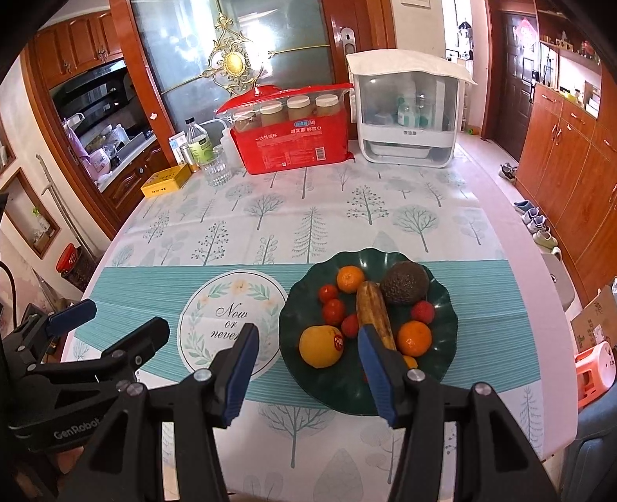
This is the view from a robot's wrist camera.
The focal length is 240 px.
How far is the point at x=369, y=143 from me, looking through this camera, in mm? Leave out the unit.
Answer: 560
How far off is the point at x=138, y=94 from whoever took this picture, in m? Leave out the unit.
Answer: 0.574
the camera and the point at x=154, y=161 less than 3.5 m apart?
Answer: Yes.
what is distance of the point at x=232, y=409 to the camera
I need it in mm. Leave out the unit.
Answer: 70
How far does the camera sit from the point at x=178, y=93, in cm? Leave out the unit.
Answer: 62.6
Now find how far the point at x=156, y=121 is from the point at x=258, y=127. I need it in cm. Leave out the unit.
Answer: 51.0
